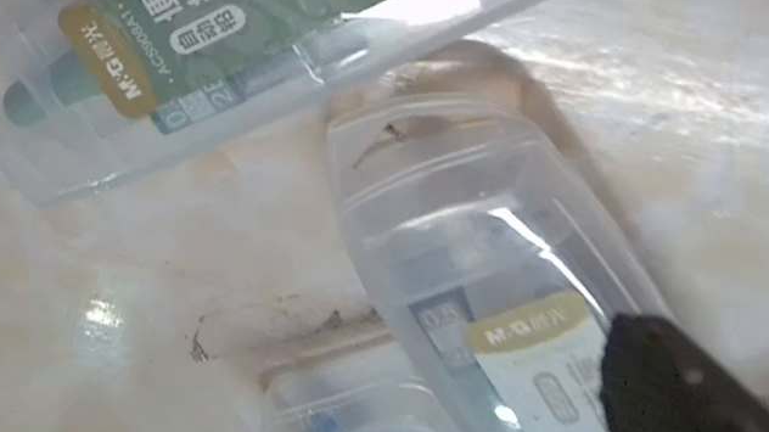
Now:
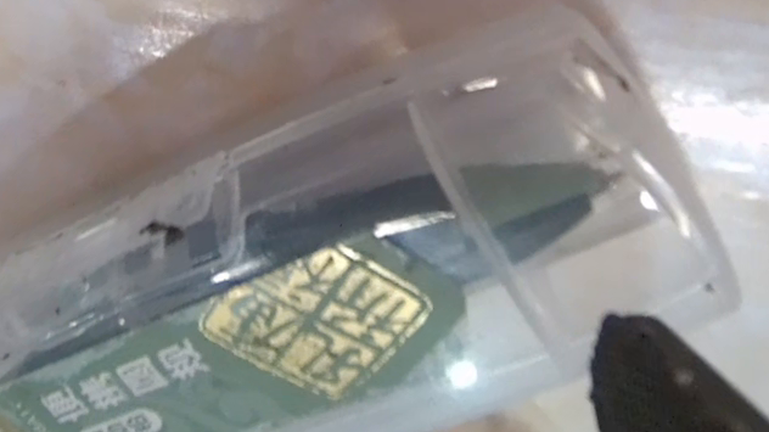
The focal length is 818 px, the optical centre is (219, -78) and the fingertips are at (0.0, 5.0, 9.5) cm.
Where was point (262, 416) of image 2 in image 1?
[334, 9]
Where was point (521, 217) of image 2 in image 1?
out of view
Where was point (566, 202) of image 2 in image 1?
out of view
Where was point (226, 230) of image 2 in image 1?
out of view
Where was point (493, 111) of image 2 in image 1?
out of view
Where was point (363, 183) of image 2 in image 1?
out of view
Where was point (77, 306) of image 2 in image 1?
out of view
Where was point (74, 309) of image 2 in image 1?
out of view
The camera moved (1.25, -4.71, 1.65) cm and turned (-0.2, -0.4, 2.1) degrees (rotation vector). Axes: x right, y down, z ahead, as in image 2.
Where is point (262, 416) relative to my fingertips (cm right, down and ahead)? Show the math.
Match in image 1: (334, 9)
Lens distortion: small
Corrected for the turn = (334, 9) rotated by (0.2, 0.4, -2.1) degrees = (343, 2)
Shift in y = 2 - 416 = -414 px
Pixels from centre = 2 - (-78) = 80 px
Depth = (focal length * move down - pixels from centre * move ahead) / shift = (818 * (-4.71) - 80 * 1.65) / (-414) = (-3852.78 - 132) / (-414) = -3984.78 / (-414) = 9.6 cm
Right of the camera ~ 0.5 cm
Down from the camera ~ 5.4 cm
From the fingertips = (right, down, depth) - fingertips = (0.5, 5.4, 9.6) - (0.0, 5.0, 9.5) = (0.5, 0.4, 0.1) cm
Between the fingers? yes
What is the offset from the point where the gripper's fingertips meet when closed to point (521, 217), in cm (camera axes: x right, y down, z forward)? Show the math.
Match in image 1: out of view, so can't triangulate
Estimated depth ~ 9.4 cm
Right of the camera ~ 3.5 cm
Down from the camera ~ 3.2 cm
From the fingertips = (right, down, depth) - fingertips = (3.5, 3.2, 9.4) - (0.0, 5.0, 9.5) = (3.5, -1.8, -0.1) cm
Between the fingers? maybe
